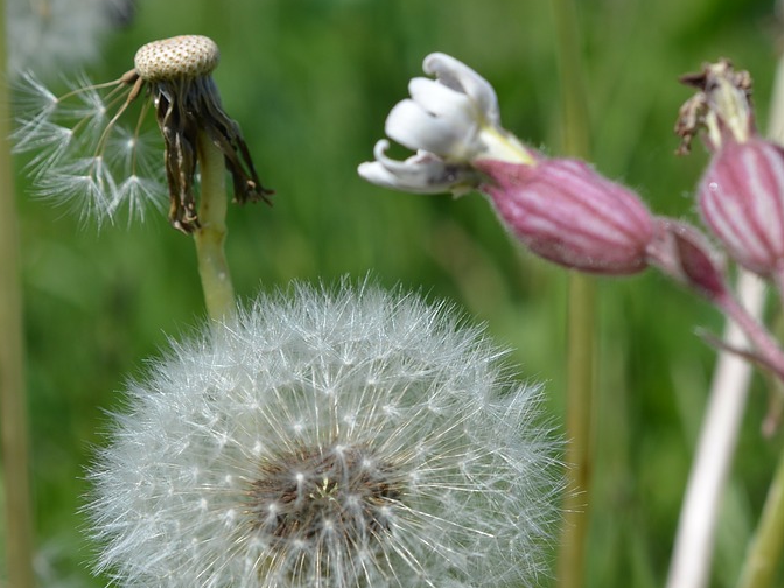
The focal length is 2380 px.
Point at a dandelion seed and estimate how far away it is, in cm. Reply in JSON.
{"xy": [324, 501], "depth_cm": 23.7}
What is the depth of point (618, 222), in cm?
21.9
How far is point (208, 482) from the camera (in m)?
0.24
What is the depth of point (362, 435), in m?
0.24
